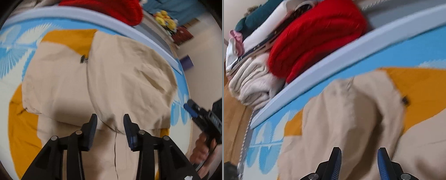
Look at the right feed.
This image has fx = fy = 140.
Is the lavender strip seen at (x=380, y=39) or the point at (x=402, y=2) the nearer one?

the lavender strip seen at (x=380, y=39)

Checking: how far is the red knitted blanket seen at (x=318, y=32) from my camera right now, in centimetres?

57.4 cm

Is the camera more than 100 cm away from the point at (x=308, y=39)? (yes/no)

no

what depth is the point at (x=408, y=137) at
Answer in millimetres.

227 mm

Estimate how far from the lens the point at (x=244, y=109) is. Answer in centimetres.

108.4 cm

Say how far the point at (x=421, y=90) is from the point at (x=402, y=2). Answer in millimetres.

721 mm

